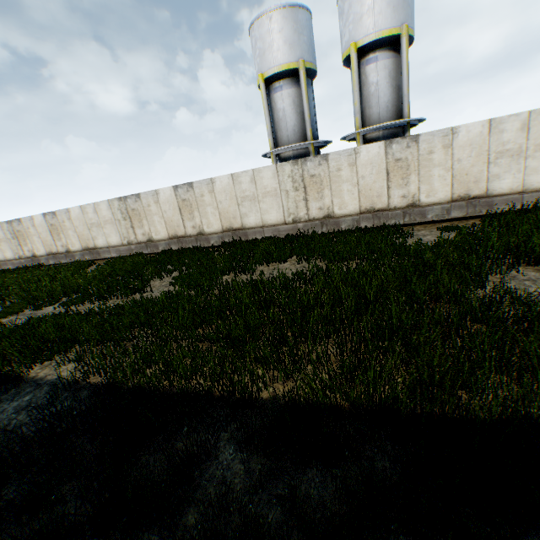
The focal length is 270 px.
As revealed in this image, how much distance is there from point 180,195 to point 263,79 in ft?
31.7

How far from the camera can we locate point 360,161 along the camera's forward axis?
39.5 feet

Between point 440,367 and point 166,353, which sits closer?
point 440,367

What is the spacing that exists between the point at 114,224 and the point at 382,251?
53.7ft

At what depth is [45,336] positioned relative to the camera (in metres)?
6.57

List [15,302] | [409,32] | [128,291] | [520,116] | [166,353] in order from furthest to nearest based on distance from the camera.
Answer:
[409,32] → [15,302] → [520,116] → [128,291] → [166,353]

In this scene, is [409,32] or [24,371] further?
[409,32]

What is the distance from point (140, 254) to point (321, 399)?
16.6 metres

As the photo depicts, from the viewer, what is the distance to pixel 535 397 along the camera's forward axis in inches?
117

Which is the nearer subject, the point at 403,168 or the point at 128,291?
the point at 128,291

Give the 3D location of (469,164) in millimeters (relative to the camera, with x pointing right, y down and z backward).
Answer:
(8078, -4252, -10930)

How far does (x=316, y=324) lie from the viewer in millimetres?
4590

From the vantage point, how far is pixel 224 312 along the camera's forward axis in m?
6.17

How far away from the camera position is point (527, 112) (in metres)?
9.92

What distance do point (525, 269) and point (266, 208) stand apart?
10392 mm

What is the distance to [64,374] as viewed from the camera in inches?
207

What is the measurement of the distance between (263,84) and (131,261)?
13902 millimetres

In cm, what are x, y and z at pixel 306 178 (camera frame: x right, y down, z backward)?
(176, -439, -1294)

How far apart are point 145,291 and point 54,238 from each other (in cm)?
1484

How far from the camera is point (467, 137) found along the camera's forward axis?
1067 cm

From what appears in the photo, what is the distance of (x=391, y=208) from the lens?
12.3m

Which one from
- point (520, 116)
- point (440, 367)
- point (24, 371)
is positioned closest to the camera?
point (440, 367)

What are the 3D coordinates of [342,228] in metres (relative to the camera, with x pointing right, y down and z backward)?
(3.56, -2.04, -13.16)
